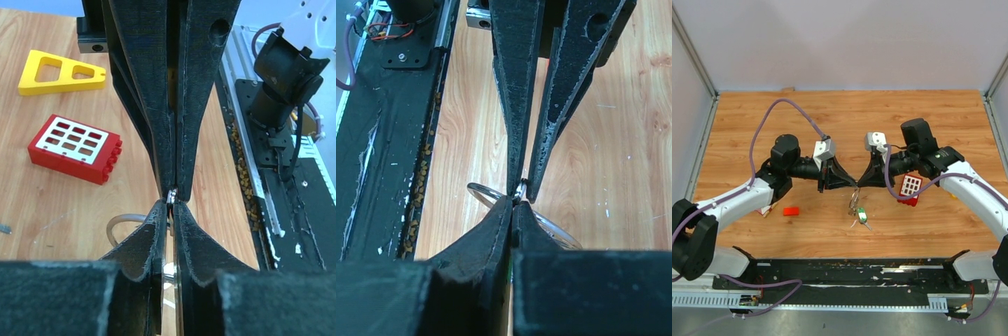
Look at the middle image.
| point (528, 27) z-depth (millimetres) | 111 |
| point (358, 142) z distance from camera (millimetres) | 426 |
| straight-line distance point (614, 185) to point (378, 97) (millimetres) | 330 |
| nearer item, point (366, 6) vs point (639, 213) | point (639, 213) |
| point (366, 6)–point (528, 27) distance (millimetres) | 503 |
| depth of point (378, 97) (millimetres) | 445 |
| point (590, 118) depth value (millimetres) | 381 |
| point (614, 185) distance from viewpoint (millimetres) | 348 |
